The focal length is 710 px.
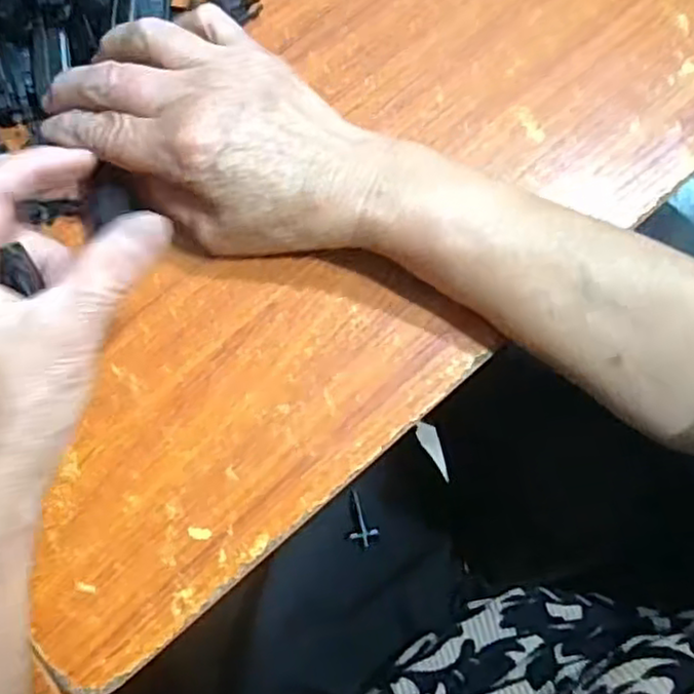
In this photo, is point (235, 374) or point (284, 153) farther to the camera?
point (235, 374)

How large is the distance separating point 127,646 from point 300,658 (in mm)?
108

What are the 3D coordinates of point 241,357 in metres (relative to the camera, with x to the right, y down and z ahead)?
(-0.050, 0.004, 0.330)

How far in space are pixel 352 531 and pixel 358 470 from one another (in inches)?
4.60

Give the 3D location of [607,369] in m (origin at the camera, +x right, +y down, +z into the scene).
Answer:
(0.109, 0.008, 0.308)

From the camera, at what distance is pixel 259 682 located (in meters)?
0.373

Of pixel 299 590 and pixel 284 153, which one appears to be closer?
pixel 284 153

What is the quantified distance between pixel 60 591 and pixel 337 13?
31.2 centimetres

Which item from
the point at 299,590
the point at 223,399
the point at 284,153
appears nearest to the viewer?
the point at 284,153

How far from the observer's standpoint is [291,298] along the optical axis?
0.336 m

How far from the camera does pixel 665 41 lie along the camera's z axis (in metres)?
0.374

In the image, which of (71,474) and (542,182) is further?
(542,182)

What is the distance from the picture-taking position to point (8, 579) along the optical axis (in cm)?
26.1

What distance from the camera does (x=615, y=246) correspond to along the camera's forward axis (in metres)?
0.303

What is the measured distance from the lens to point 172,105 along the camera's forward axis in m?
0.291

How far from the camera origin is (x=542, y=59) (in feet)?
1.214

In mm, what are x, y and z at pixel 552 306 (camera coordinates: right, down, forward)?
(86, -18, 304)

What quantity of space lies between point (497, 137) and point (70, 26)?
0.222 meters

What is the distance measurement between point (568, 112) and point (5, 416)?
0.299 meters

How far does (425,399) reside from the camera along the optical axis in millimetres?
331

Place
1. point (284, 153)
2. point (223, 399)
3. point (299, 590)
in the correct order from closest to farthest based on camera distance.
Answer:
1. point (284, 153)
2. point (223, 399)
3. point (299, 590)

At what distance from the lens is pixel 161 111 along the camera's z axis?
29.3 cm
